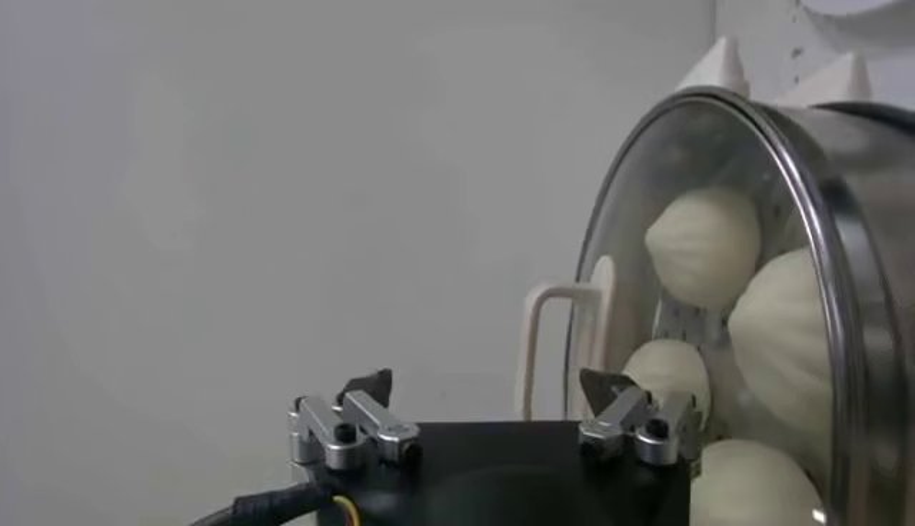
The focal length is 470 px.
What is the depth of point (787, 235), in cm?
25.4
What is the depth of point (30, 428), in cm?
54.8
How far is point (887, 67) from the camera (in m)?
0.375
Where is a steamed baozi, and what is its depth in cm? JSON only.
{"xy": [704, 235], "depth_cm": 27.4}
